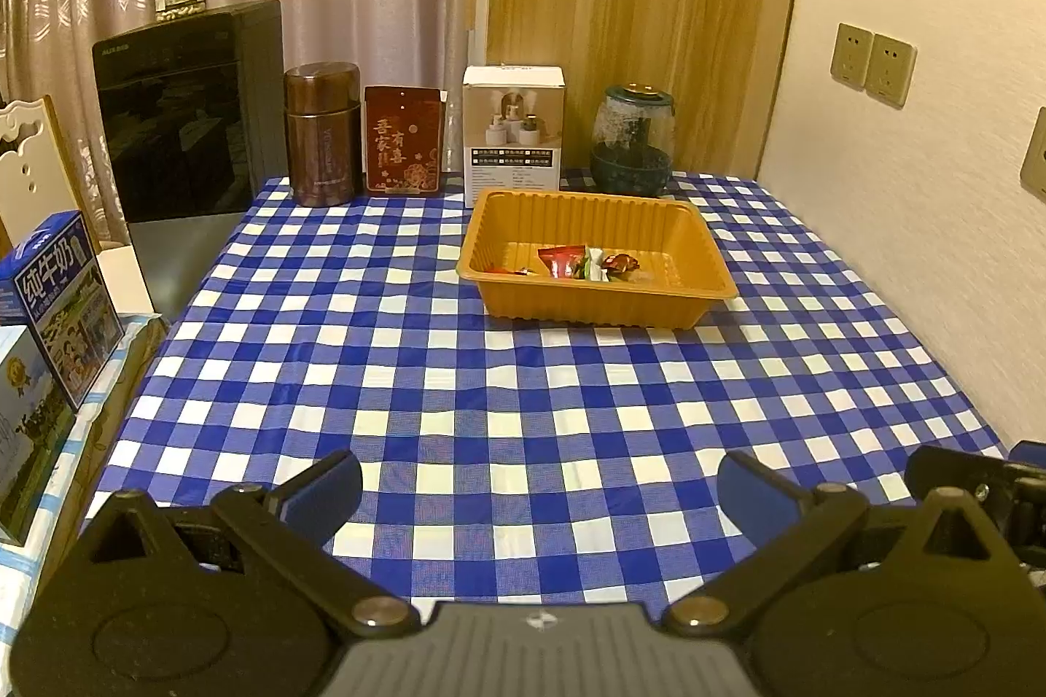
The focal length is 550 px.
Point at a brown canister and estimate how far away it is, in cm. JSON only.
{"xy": [321, 93], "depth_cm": 65.1}
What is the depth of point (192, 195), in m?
0.869
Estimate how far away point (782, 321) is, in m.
0.589
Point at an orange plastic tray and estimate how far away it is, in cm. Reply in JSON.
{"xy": [641, 300], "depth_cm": 52.7}
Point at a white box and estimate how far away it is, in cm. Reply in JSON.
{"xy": [512, 106], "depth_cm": 67.7}
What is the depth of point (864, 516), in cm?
7.8
